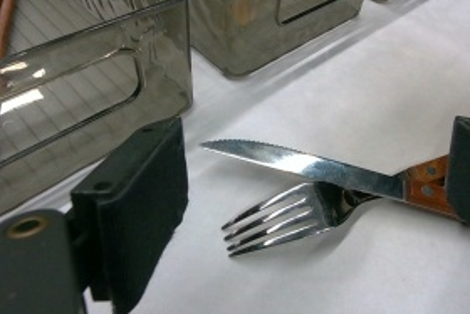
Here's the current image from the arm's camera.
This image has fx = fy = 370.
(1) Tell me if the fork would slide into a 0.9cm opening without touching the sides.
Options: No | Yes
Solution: No
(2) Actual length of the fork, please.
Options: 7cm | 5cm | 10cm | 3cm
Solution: 7cm
